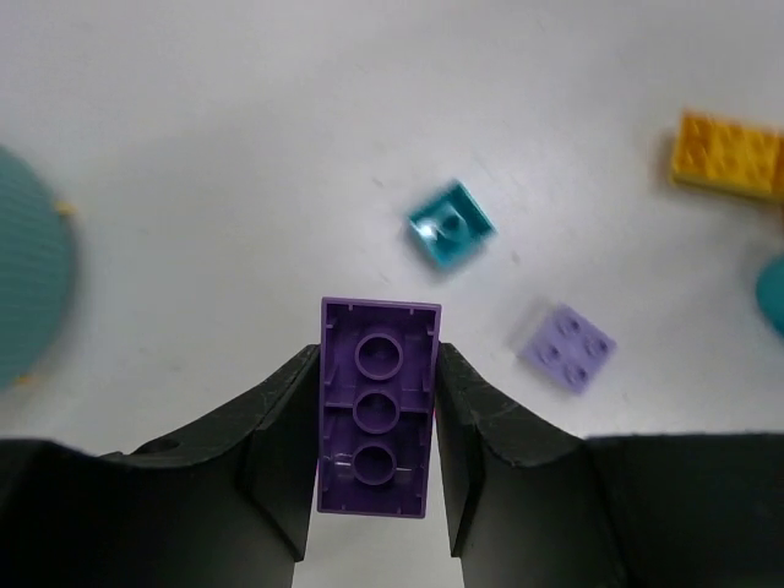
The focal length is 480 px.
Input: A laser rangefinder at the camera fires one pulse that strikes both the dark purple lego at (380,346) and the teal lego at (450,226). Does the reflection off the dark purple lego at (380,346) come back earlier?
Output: Yes.
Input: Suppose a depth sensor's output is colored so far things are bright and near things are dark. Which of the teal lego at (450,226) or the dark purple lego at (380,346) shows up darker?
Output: The dark purple lego.
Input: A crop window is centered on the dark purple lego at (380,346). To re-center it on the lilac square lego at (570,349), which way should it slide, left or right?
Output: Right.
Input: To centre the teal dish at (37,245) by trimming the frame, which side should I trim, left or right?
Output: Right.
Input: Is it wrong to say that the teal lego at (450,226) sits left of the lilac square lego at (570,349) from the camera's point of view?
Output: No.
